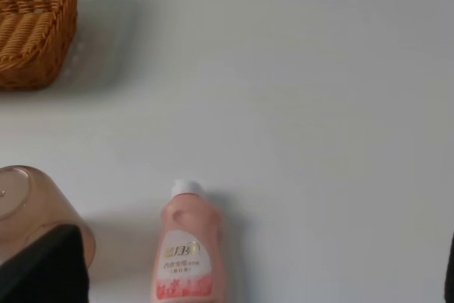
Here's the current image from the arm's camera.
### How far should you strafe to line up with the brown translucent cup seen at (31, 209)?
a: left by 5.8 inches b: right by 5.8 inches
a: left by 5.8 inches

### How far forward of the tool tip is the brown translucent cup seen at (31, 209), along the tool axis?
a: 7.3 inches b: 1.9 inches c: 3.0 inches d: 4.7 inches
a: 7.3 inches

